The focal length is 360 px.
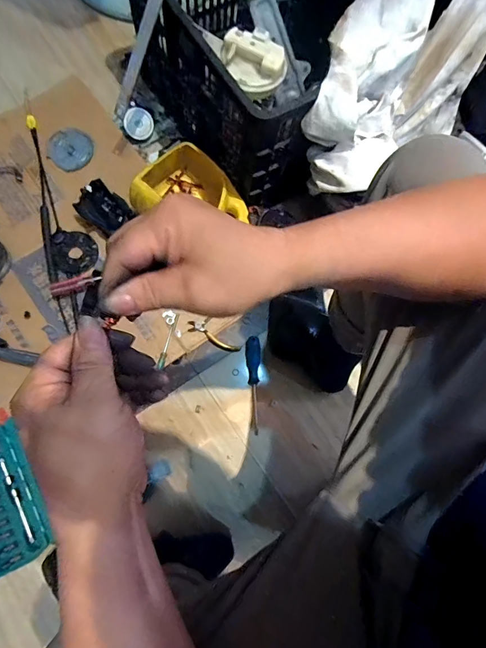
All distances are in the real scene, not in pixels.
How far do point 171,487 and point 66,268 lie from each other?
49.3cm

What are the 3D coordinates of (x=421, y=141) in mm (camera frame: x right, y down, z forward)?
(172, -174, 362)

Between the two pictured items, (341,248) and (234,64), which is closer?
(341,248)

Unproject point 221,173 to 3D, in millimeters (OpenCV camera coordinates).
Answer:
(-45, -316, 793)

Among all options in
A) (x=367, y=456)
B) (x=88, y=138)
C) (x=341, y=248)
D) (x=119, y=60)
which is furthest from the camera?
(x=119, y=60)

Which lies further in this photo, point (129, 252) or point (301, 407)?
point (301, 407)

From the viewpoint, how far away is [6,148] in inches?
33.04

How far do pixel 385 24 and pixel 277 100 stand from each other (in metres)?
0.218

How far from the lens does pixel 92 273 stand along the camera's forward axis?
759 mm

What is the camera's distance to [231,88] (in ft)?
1.983

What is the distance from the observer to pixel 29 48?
3.122ft

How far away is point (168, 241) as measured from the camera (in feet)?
0.697

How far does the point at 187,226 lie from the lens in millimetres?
209

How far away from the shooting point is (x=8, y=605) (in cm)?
59.1

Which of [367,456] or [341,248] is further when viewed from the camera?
[367,456]

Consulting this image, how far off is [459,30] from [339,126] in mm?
338

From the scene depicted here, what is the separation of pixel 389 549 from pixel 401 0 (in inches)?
33.20

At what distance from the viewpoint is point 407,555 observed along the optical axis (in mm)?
287

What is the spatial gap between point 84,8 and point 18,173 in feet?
1.656

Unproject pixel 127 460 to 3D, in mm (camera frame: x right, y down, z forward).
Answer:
(-65, 77, 196)

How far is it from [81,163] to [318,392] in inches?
28.97

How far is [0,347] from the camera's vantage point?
68.7cm

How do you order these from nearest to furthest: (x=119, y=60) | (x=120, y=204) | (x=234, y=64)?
(x=234, y=64), (x=120, y=204), (x=119, y=60)
